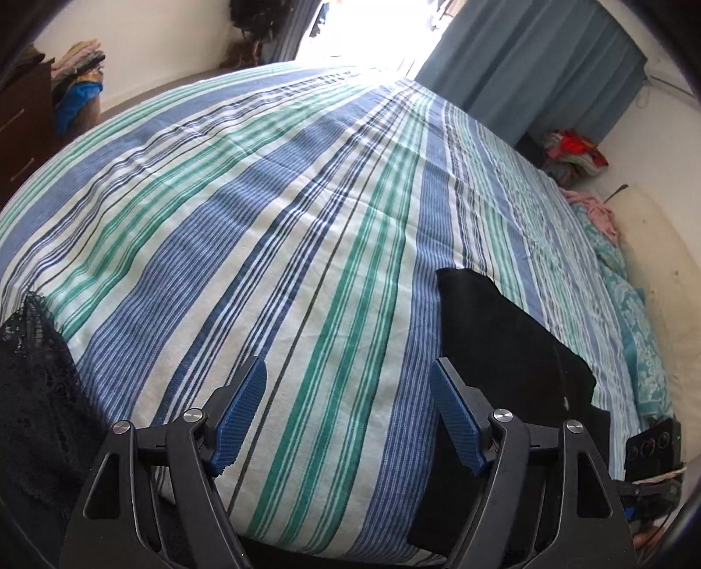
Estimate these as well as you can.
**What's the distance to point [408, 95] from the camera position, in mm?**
Approximately 875 millimetres.

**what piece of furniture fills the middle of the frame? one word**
Bed

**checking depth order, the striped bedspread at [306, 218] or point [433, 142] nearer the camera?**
The striped bedspread at [306, 218].

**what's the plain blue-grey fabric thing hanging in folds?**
a curtain

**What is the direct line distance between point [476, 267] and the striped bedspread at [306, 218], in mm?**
Approximately 225 millimetres.

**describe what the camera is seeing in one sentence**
A two-fingered gripper is held over a bed with a blue, green and white striped cover, with black clothing on it and a bright window at the far end.

